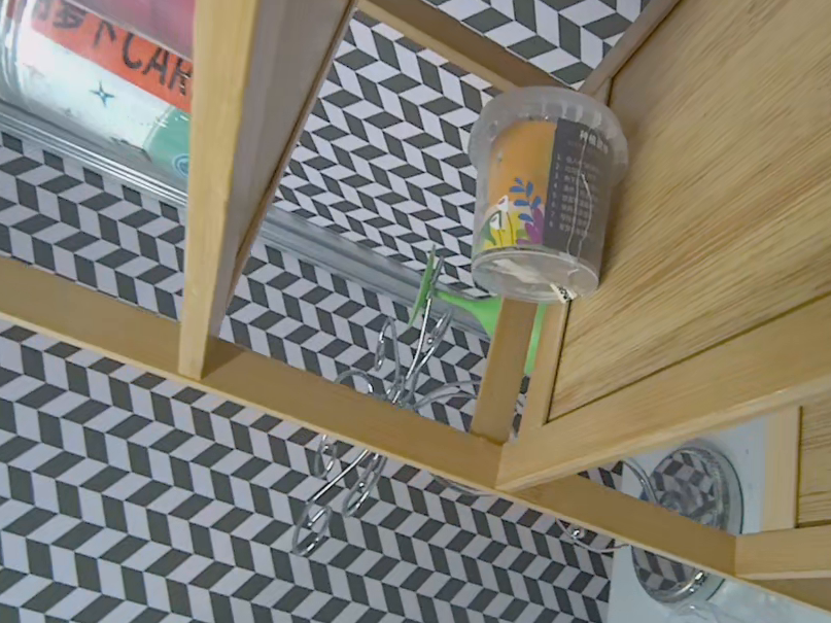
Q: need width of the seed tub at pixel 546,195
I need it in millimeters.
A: ~53mm.
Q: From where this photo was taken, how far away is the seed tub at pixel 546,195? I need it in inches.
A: ~10.4in.
